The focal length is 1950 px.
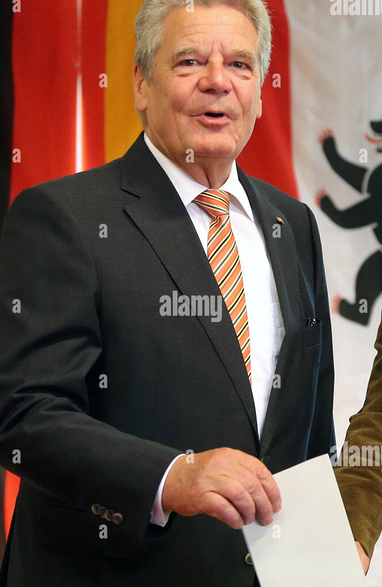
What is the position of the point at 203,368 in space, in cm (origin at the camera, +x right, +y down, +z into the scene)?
(2, 14, 361)

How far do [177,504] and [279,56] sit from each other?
5.64 metres

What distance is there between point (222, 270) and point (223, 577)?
0.64 meters

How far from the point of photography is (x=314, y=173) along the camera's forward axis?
27.6ft

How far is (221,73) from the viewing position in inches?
155

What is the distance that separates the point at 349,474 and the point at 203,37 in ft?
3.10

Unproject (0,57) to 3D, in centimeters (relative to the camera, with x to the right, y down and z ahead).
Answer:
(-75, -92, 765)

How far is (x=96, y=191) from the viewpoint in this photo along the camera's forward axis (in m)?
3.81

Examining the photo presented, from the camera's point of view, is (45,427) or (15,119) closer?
(45,427)

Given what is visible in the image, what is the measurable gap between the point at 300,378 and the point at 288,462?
0.63 feet

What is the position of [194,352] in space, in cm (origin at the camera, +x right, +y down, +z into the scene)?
(1, 11, 361)

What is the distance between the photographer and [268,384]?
12.5 feet

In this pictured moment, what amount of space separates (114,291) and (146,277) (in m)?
0.10

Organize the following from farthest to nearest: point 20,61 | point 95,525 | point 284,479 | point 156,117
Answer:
point 20,61, point 156,117, point 95,525, point 284,479

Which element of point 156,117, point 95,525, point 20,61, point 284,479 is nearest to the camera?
point 284,479

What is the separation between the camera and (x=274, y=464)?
372cm

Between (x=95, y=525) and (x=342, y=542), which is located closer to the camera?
(x=342, y=542)

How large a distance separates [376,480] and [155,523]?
1.05 meters

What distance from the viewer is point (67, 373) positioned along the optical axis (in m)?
3.29

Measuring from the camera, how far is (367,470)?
13.2 ft

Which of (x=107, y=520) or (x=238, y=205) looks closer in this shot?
(x=107, y=520)

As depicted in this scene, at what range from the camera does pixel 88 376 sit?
3.54m

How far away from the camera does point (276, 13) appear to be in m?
8.35
